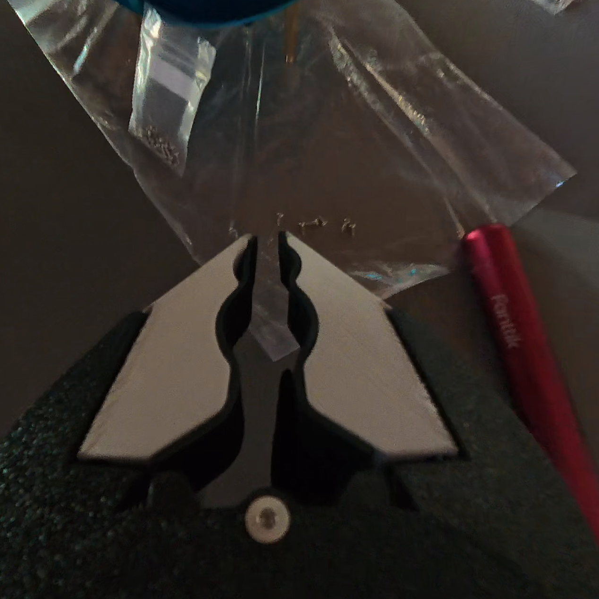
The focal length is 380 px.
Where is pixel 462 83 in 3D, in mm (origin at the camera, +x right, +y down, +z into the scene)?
(86, -116, 204)

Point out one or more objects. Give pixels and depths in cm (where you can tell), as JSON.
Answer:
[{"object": "small transparent packet", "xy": [272, 333]}, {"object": "clear plastic sheet", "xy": [383, 125]}, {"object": "red tube", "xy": [516, 337], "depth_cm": 16.2}]

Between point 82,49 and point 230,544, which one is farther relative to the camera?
point 82,49

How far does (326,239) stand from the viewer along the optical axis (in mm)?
183

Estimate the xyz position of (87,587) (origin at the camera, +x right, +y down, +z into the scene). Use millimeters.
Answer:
(-25, 34, 46)

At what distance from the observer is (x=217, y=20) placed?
14.8 centimetres

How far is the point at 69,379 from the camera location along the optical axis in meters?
0.076

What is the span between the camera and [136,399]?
72 millimetres

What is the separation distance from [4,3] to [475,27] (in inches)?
10.60

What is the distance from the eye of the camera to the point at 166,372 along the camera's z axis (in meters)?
0.078

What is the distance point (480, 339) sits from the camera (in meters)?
0.177

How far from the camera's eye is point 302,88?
0.198 meters

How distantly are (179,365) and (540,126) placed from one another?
0.217 metres

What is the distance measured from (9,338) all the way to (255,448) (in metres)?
0.121

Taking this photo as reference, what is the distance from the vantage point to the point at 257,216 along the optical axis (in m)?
0.183

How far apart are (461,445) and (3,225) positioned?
211 mm
